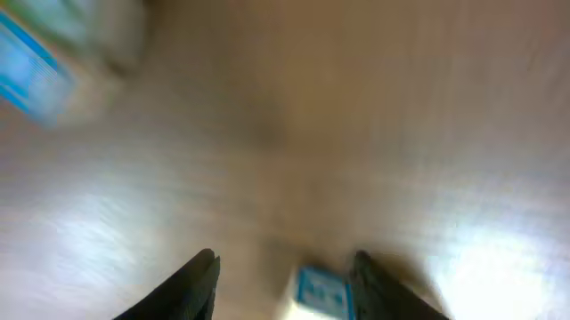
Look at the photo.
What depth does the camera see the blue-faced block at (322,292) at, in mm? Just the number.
140

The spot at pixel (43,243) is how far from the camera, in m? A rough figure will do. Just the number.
0.17

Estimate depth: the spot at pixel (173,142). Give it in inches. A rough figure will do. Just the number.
6

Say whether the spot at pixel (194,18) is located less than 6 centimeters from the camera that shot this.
No.

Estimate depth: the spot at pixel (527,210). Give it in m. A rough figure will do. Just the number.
0.13

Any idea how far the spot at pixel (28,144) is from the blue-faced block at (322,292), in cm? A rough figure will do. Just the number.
17

